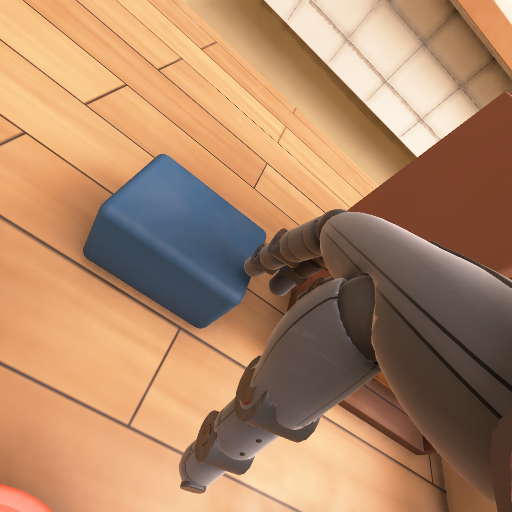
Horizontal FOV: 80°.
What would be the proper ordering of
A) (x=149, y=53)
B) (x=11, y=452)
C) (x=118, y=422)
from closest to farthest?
1. (x=11, y=452)
2. (x=118, y=422)
3. (x=149, y=53)

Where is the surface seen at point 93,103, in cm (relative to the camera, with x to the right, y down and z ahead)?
(-17.7, -16.6, 33.3)

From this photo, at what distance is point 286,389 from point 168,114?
0.402 meters

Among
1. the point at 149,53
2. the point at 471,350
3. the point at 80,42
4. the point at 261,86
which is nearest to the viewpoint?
the point at 471,350

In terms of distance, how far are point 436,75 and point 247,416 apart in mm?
1203

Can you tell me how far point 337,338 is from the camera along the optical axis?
0.270 feet

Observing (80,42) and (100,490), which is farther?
(80,42)

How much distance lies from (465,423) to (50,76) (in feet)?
1.381

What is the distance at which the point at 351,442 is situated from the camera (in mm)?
312

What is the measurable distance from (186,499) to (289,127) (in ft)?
1.949

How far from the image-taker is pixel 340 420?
31.8 cm

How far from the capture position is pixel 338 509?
0.876 feet

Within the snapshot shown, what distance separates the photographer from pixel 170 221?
8.82 inches

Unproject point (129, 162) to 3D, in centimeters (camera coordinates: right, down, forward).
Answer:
(-13.3, -9.8, 32.2)

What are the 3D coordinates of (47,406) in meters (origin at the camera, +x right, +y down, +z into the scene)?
(-0.128, 0.092, 0.188)

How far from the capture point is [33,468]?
0.562 feet

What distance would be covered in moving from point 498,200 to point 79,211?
12.39 inches

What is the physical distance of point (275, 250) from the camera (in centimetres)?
17.2

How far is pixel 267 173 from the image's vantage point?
0.474 m

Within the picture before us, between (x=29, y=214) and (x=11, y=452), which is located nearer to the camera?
(x=11, y=452)

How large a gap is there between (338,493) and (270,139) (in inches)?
19.48

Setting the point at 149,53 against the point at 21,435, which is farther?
the point at 149,53

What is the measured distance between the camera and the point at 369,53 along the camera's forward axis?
968 millimetres
